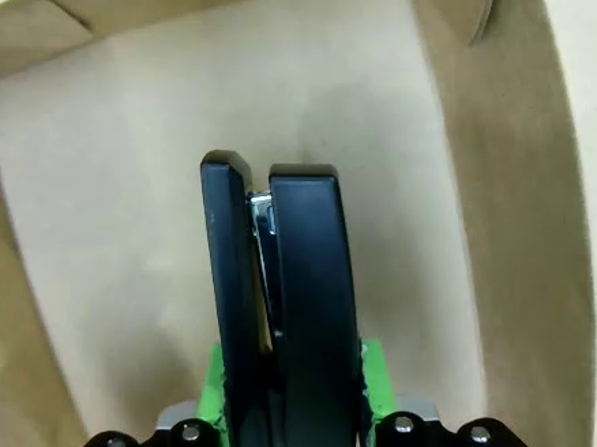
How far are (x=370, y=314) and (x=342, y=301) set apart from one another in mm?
83

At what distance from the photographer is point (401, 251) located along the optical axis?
0.636 feet

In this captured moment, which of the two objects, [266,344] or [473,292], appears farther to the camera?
[473,292]

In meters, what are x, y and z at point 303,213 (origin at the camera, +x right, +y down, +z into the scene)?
(0.001, -0.002, 0.114)

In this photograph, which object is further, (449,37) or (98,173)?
(98,173)

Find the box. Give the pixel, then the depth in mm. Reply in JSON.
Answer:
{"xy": [534, 229], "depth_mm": 136}

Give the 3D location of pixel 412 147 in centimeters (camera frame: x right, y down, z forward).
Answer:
(4.5, -3.0, 18.9)

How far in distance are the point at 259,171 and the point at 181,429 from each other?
0.11m

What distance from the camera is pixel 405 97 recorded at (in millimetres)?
187

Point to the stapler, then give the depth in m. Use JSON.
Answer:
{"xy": [289, 323], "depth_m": 0.118}

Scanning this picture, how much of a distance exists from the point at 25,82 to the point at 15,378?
11.7 cm

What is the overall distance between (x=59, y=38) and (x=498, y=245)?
0.557 ft

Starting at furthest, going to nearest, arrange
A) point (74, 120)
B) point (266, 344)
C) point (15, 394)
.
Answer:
point (74, 120) > point (15, 394) > point (266, 344)

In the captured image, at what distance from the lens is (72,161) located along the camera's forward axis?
18.2 cm

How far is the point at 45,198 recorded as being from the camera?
18.3 centimetres

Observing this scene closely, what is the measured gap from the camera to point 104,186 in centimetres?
18.3

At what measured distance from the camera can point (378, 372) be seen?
0.12 meters

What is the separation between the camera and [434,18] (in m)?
0.17

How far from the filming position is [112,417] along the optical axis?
0.20 metres
